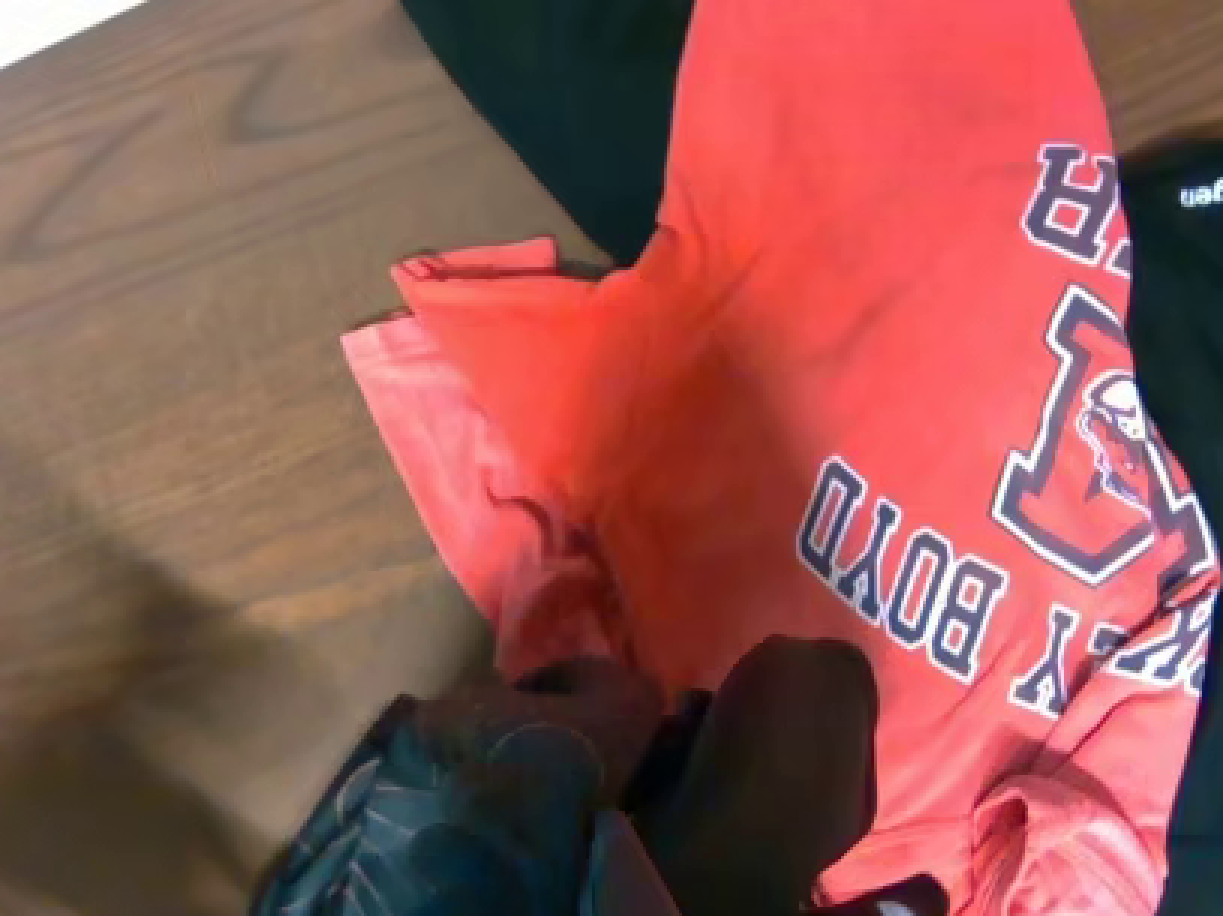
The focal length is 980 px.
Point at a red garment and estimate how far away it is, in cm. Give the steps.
Pixel: (800, 433)
Edge pixels: (483, 609), (1156, 440)
Size in the image = sqrt((1156 - 483)^2 + (609 - 440)^2) = 694 px
True size ≈ 28.4 cm
Depth = focal length * true size / size in the image = 980 * 28.4 / 694 = 40.1 cm
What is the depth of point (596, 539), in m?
0.423
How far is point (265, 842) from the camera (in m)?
0.448
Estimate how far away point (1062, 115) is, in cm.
39.9
